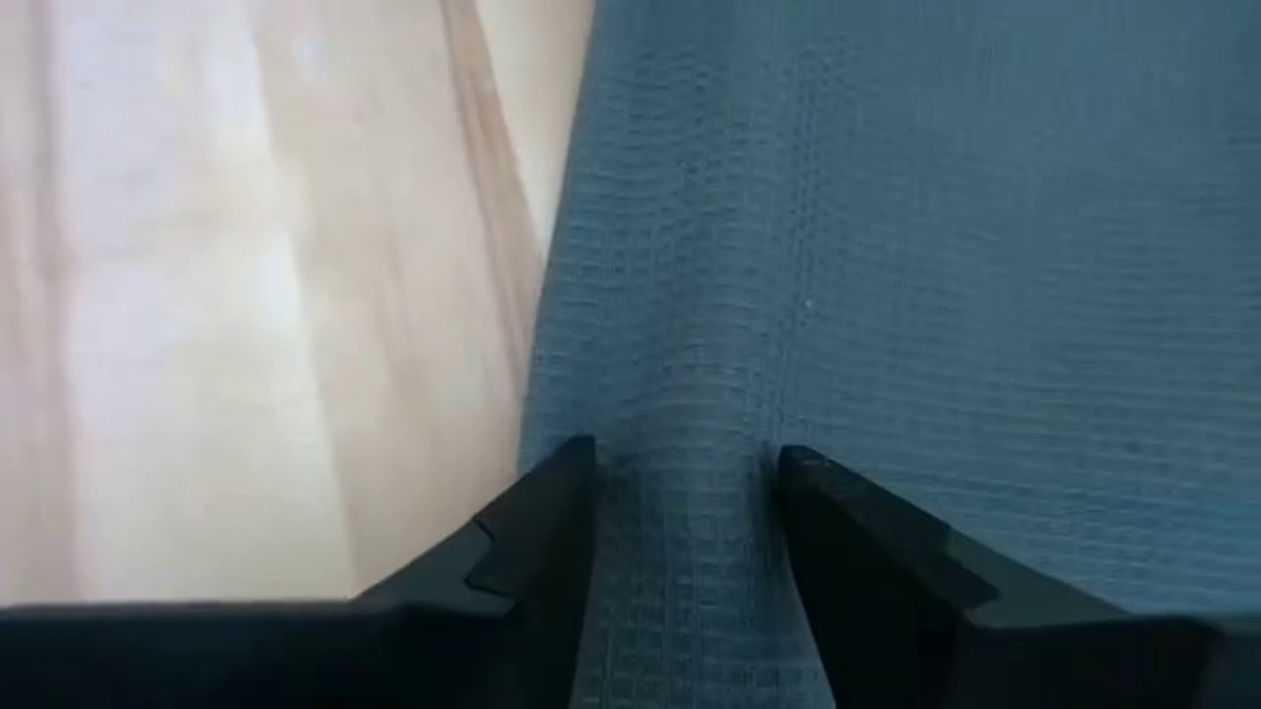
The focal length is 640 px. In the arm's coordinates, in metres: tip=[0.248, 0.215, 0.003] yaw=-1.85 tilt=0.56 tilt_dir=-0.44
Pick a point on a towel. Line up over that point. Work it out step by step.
Towel: pixel (678, 463)
Going straight down, the gripper lands at: (692, 465)
Gap right in the picture ≈ -0.002 m
Gap up in the picture ≈ 0.000 m
Picture right, in the arm's axes = (cos(yaw), sin(yaw)) = (cos(-1.85), sin(-1.85)) = (-0.276, -0.961)
Picture up, in the arm's axes = (-sin(yaw), cos(yaw)) = (0.961, -0.276)
Move = gap right * picture right + gap up * picture up = -0.002 * (-0.276, -0.961) + 0.000 * (0.961, -0.276) = (0.001, 0.002) m
Target = tip + move = (0.248, 0.215) + (0.001, 0.002) = (0.249, 0.217) m
Length of the move = sqrt(0.001^2 + 0.002^2) = 0.002 m
Lined up before moving (within 0.02 m)? 0.002 < 0.02, so yes
